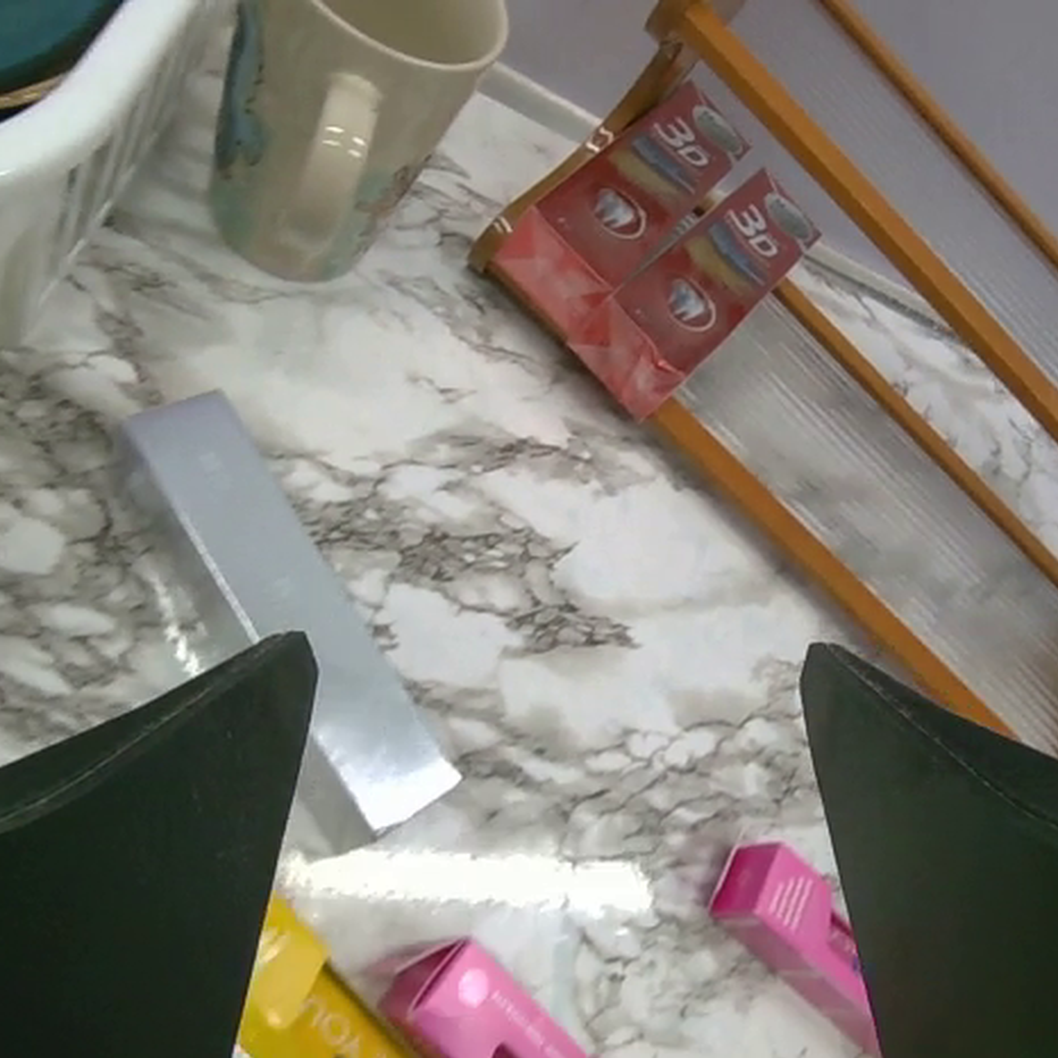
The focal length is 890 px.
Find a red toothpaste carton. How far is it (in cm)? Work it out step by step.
Pixel: (693, 294)
Edges: (660, 250), (732, 330)
Apparent size = sqrt((732 - 660)^2 + (330 - 250)^2) = 108 px
True size: about 5.5 cm
Distance = focal length * true size / apparent size = 890 * 5.5 / 108 = 45.3 cm
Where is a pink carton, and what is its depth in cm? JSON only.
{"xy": [775, 902], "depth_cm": 38.1}
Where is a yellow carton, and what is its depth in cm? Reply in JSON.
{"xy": [309, 1034], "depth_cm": 27.4}
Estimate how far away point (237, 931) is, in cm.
11.7
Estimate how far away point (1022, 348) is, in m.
0.444
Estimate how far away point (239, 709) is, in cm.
11.9
